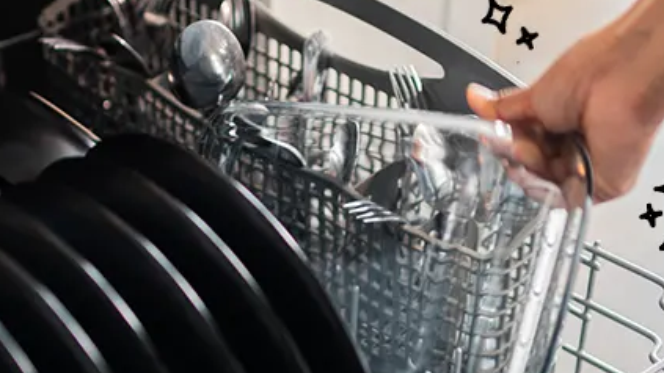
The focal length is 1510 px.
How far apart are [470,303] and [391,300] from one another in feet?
0.17

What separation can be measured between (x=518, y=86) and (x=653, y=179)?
0.90 metres

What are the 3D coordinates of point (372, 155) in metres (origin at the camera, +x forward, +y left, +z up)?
(0.87, -0.02, 0.02)

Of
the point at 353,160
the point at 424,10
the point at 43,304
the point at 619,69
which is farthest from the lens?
the point at 424,10

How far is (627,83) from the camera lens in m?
0.73

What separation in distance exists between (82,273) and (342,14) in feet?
1.81

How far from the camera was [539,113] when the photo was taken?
769 millimetres

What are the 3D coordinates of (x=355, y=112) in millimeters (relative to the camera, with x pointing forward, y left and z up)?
(805, -12, 39)

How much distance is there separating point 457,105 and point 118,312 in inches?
12.1

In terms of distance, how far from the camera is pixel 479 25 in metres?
1.26

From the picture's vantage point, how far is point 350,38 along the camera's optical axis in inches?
45.9

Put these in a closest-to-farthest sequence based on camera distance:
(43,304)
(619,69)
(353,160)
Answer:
(43,304) → (619,69) → (353,160)

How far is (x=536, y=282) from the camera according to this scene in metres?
0.74

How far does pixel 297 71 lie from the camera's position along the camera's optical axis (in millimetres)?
964

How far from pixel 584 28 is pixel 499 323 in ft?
4.51

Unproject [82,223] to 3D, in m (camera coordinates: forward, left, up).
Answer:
(0.68, 0.11, -0.02)

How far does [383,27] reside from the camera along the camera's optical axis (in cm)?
89

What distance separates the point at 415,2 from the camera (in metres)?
1.19

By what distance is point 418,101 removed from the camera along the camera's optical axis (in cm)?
89

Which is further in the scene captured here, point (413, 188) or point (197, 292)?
point (413, 188)

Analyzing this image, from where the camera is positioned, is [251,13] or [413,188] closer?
[413,188]

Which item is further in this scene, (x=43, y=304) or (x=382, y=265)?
(x=382, y=265)
